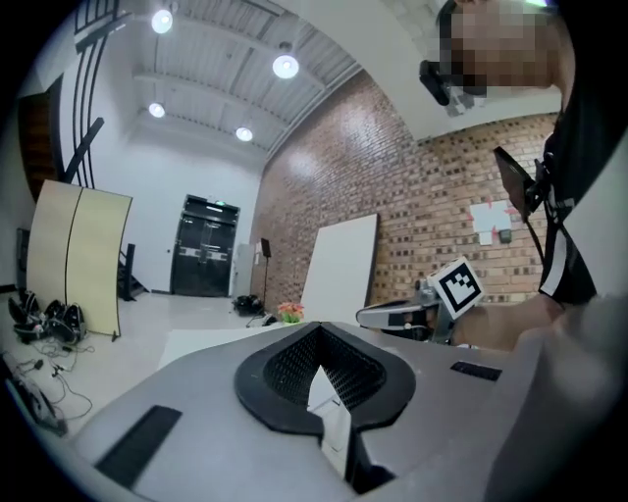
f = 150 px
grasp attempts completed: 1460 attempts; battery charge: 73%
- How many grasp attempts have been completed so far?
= 1460 attempts
- Please give distance of the spot at pixel [205, 198] from the spot at pixel [382, 140]. Use feet. Leave out the unit.
= 17.6
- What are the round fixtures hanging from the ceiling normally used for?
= Lighting the room
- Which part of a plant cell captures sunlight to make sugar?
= The chloroplast
- what depth is the point at [196, 343] at
Use feet. Leave out the unit.
= 1.7
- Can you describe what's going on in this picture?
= A fisheye view from a gripper shows a tall room with a brick wall, dark double doors, leaning panels and a person at the right beside a device with a black-and-white square marker.
- The spot at pixel [365, 218] and the point at [196, 343]: distance in feet? Leave out the unit.
= 5.5
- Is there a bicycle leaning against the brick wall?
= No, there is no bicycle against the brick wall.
